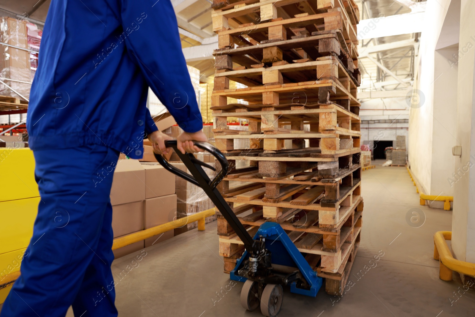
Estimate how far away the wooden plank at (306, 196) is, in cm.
271.1
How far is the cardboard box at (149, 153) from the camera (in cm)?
507.8
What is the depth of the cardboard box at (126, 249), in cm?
352.0
